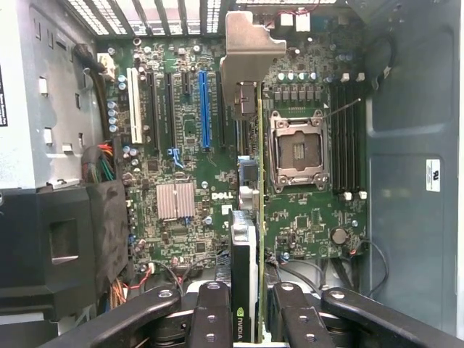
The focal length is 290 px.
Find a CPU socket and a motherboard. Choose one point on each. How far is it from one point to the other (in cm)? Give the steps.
CPU socket: pixel (297, 141), depth ~ 36.0 cm
Motherboard: pixel (191, 156), depth ~ 35.2 cm
Gap across the image ~ 13.4 cm
Depth gap = 36.0 - 35.2 = 0.8 cm
Distance = sqrt(gap across the image**2 + depth gap**2) = sqrt(13.4**2 + 0.8**2) = 13.4 cm
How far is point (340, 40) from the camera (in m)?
0.36
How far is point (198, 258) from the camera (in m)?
0.36
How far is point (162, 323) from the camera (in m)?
0.09
